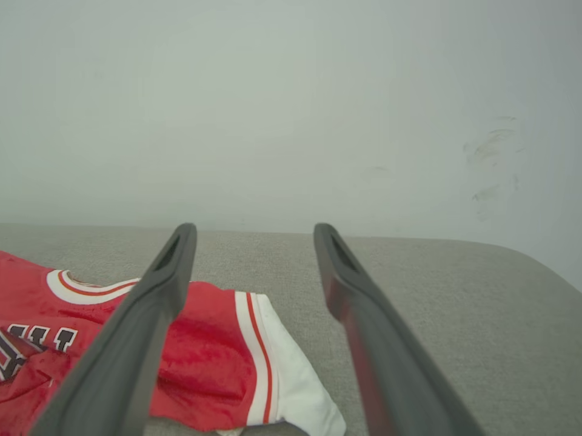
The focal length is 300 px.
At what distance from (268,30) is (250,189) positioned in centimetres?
28.7

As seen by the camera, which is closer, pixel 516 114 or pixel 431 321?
pixel 431 321

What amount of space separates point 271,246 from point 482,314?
0.25m

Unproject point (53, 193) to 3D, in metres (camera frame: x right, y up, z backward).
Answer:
(-0.548, 0.057, -0.615)

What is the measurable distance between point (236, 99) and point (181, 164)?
0.17 meters

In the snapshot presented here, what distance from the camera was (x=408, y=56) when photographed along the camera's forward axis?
0.51m

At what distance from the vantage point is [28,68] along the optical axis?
51.1cm

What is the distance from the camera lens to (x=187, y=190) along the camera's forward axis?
61.0 centimetres

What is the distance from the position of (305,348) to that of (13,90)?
747 mm

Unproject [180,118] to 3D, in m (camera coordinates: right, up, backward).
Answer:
(-0.215, 0.194, -0.553)

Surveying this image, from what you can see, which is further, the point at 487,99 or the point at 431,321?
the point at 487,99

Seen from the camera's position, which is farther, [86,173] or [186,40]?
[86,173]

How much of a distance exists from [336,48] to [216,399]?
20.98 inches

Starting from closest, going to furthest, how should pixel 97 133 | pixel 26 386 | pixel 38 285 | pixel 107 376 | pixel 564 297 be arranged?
pixel 107 376 < pixel 26 386 < pixel 38 285 < pixel 564 297 < pixel 97 133

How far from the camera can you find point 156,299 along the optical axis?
74 millimetres

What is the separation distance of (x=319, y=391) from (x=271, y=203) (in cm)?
45.2

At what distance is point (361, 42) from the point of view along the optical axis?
1.657ft

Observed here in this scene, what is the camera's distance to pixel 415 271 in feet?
1.25

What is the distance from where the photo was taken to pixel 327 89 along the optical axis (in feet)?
1.75

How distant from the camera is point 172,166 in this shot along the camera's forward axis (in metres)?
0.59

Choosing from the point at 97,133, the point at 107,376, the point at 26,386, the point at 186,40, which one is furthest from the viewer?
the point at 97,133

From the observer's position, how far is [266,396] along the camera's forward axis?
19.4 centimetres

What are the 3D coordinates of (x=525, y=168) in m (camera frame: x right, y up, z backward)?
(0.433, 0.092, -0.588)
